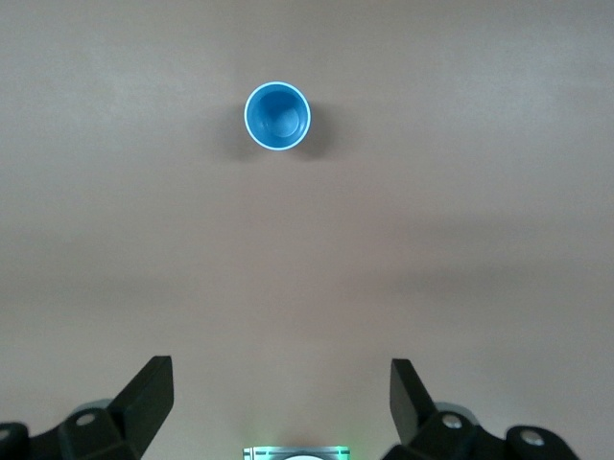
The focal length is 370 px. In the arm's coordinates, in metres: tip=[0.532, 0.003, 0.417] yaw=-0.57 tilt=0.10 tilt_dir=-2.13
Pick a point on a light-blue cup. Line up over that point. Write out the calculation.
Light-blue cup: pixel (278, 114)
Where the gripper would land: (299, 211)
Offset right in the picture ≈ -0.028 m
Offset up in the picture ≈ 0.144 m
Picture right, in the arm's axes = (cos(yaw), sin(yaw)) = (cos(-0.57), sin(-0.57)) = (0.842, -0.540)
Picture up, in the arm's axes = (-sin(yaw), cos(yaw)) = (0.540, 0.842)
Move = offset right × picture right + offset up × picture up = -0.028 × (0.842, -0.540) + 0.144 × (0.540, 0.842) = (0.054, 0.136) m
Goal = tip + move = (0.532, 0.003) + (0.054, 0.136) = (0.586, 0.139) m
Length of the move = √(0.054² + 0.136²) = 0.146 m
Lined up before the move (within 0.02 m)? 0.146 ≥ 0.02, so no
